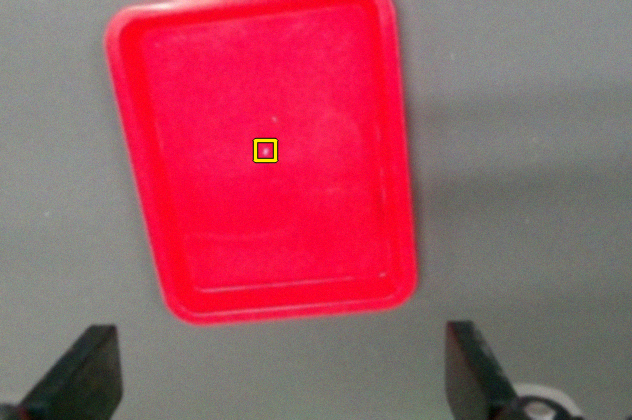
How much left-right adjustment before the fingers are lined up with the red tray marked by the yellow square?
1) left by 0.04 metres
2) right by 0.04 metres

1

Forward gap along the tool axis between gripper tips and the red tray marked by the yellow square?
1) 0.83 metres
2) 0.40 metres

2

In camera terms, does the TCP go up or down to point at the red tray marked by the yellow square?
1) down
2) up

2

